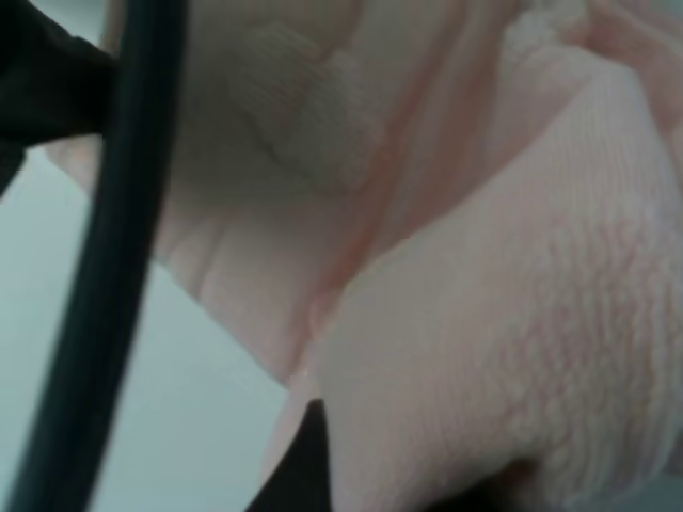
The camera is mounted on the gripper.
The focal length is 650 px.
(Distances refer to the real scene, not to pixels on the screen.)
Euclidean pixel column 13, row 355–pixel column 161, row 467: 70 millimeters
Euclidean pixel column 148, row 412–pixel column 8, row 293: 67 millimeters
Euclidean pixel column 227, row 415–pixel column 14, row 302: 91 millimeters
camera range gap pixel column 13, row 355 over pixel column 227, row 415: 36 millimeters
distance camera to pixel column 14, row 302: 228 millimeters
